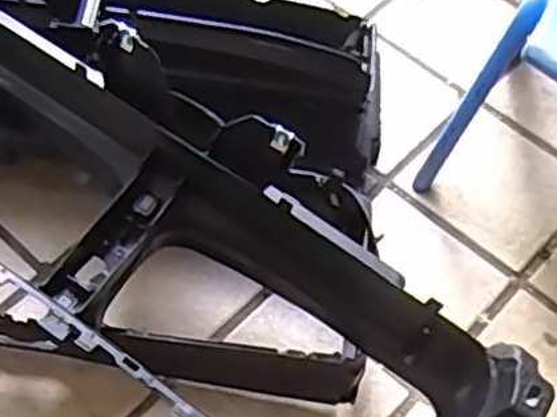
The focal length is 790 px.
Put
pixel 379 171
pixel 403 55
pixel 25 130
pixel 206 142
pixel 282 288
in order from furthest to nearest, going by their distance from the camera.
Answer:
pixel 403 55 → pixel 379 171 → pixel 25 130 → pixel 282 288 → pixel 206 142

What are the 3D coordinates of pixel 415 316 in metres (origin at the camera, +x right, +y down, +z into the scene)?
(0.136, 0.111, 0.835)

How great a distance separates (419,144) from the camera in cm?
118.9

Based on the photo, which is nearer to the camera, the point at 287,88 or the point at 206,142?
the point at 206,142

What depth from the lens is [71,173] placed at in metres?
1.078

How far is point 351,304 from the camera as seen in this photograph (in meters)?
0.888

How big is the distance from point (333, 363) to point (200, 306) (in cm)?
19.6

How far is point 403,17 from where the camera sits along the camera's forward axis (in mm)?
1302

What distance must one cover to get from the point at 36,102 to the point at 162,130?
176mm

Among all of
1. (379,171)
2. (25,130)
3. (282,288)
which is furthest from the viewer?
(379,171)

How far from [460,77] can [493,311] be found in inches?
15.62

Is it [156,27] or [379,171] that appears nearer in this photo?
[156,27]

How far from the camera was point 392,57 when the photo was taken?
1.271 m

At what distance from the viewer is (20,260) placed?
3.181 feet

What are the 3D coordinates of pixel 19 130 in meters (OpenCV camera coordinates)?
(-0.344, -0.104, 1.023)

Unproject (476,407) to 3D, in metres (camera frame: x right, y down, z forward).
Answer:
(0.186, 0.191, 0.792)

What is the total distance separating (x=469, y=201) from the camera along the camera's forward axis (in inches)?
44.75

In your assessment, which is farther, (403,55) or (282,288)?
(403,55)

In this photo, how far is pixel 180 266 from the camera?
1.015 metres

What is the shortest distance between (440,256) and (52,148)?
53.7cm

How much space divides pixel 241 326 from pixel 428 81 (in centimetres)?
51.2

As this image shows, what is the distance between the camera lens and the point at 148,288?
3.230ft

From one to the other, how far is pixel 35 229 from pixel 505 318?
24.93 inches
